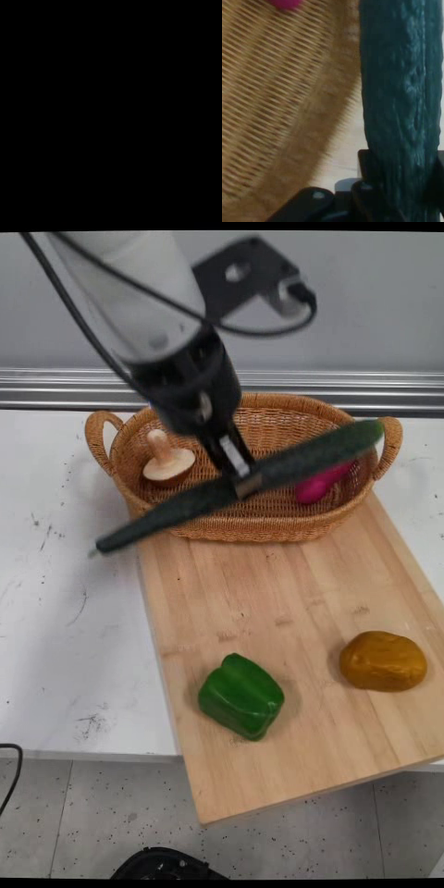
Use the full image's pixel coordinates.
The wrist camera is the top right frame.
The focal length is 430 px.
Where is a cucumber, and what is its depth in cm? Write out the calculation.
Position in the image: (400, 68)
Edges: (361, 84), (441, 81)
Apparent span = sqrt((441 - 361)^2 + (84 - 81)^2) = 80 px
Actual span ≈ 2.8 cm
Depth = focal length * actual span / apparent span = 430 * 2.8 / 80 = 15.1 cm
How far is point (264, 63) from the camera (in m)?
0.390
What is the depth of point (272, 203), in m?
0.369
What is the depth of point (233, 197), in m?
0.377
